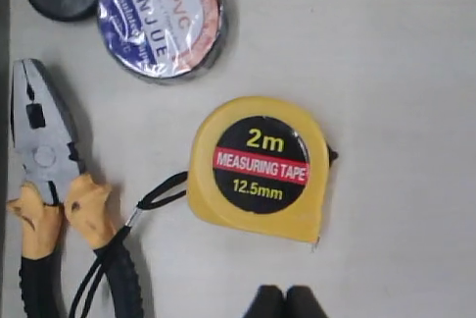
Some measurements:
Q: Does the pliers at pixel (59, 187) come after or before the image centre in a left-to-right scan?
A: Before.
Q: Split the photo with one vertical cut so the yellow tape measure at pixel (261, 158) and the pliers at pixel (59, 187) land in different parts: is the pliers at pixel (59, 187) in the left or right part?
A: Left.
